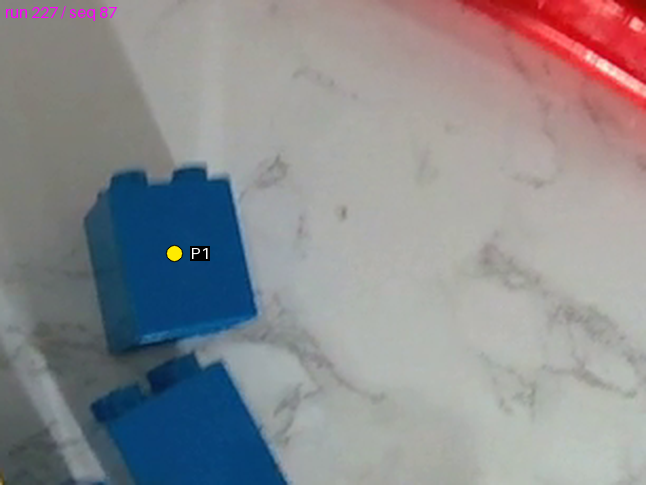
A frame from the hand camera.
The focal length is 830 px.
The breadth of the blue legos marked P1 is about 4.0 centimeters.
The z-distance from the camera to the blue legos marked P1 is 20.4 centimeters.
